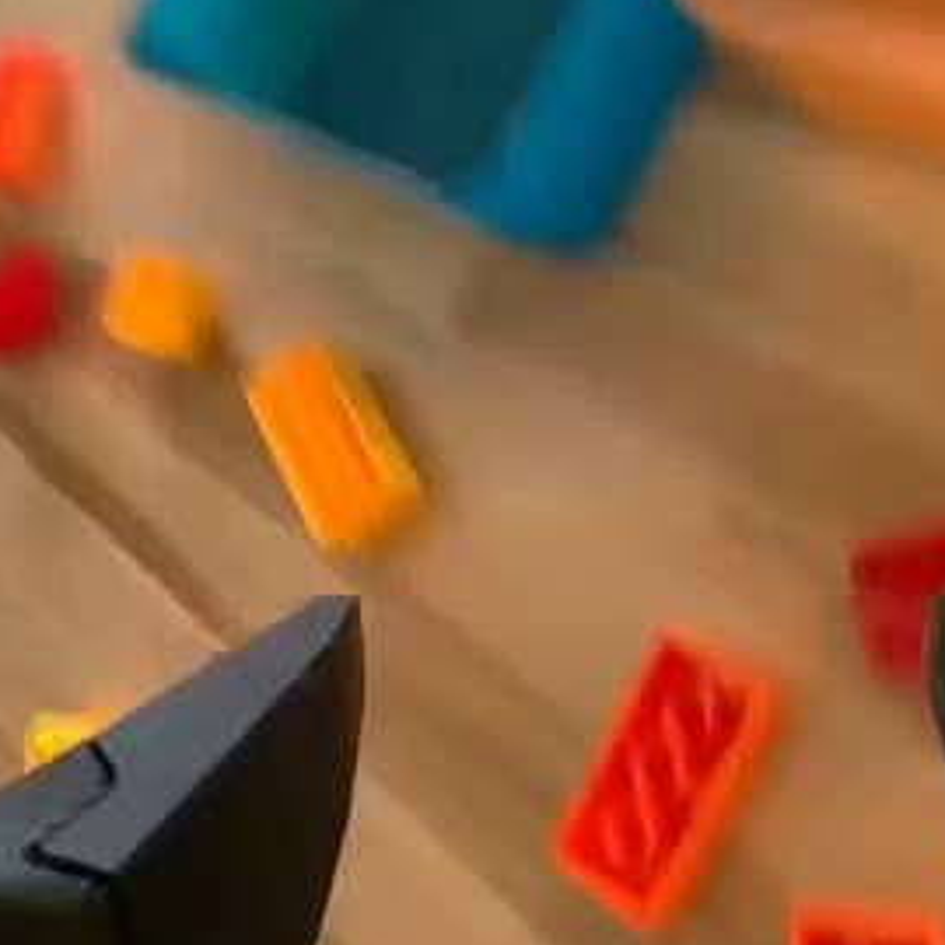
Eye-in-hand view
Longest side of the small orange block near x=694, y=726 — how long?
Approximately 0.066 m.

Before the grasp: does the small orange block near x=694, y=726 fit within a 0.05 m grip aperture? True or false?
True.

